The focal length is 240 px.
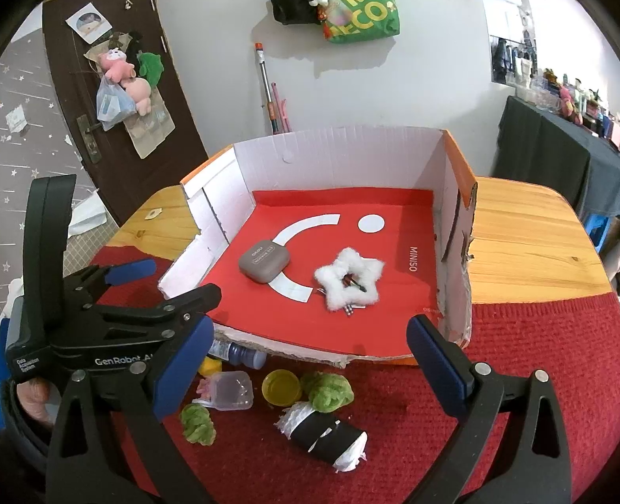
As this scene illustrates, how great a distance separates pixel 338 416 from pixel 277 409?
0.05 meters

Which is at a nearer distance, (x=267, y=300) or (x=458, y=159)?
(x=458, y=159)

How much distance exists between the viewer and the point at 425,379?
153mm

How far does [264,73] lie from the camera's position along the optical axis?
0.97 metres

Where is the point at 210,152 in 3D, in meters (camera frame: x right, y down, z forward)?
(-0.696, -0.699, 1.506)

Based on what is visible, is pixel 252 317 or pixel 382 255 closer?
pixel 252 317

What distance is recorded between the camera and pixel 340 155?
280 millimetres

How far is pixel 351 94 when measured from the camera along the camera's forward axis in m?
1.01

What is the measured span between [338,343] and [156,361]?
14.6 cm

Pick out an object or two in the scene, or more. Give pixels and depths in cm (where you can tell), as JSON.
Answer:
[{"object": "blue bottle", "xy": [241, 355], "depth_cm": 18.1}, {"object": "yellow cap", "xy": [281, 386], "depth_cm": 16.8}, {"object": "black-and-white roll", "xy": [326, 434], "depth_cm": 12.5}, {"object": "clear plastic tub", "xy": [232, 390]}]

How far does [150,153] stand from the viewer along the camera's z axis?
3.519 feet

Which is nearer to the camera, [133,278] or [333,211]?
[133,278]

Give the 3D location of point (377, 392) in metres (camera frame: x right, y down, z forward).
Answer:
(0.051, 0.106, 0.156)

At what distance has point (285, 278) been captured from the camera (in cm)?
25.3

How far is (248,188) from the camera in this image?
352 millimetres

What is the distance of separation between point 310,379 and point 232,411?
0.08 metres

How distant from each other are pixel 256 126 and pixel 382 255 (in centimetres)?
133.2

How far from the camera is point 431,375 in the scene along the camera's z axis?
80 millimetres
